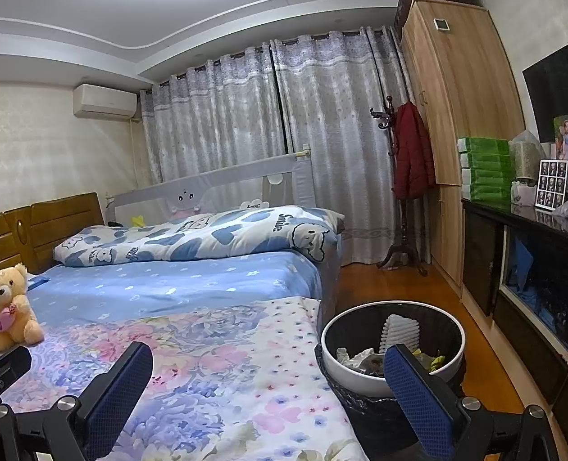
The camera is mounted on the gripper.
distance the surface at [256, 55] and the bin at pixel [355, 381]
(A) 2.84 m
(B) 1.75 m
(A) 2.84 m

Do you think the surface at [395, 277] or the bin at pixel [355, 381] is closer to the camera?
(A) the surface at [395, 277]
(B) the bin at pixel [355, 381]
(B) the bin at pixel [355, 381]

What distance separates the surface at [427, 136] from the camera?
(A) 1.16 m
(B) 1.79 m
(B) 1.79 m

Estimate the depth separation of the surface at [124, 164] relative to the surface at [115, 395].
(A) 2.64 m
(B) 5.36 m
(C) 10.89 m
(A) 2.64 m

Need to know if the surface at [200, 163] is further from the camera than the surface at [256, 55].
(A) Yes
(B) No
(A) Yes

